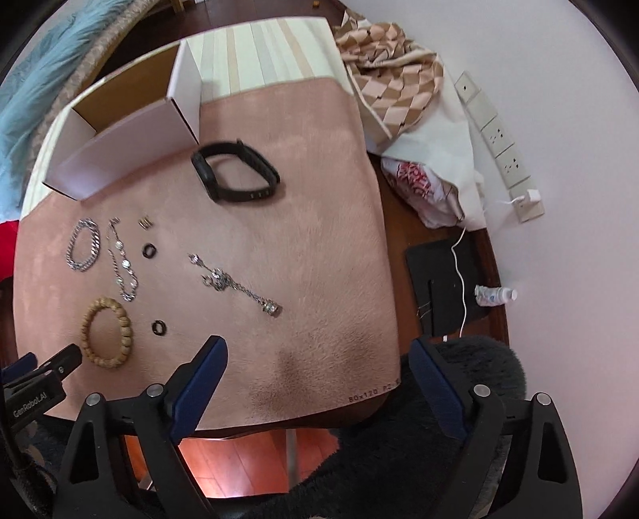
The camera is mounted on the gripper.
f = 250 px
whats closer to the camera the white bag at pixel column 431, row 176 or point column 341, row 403 Point column 341, row 403
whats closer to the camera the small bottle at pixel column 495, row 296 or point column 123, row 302 Point column 123, row 302
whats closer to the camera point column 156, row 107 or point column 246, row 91 Point column 156, row 107
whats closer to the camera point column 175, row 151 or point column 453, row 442 Point column 453, row 442
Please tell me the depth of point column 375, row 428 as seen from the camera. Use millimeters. 188 millimetres
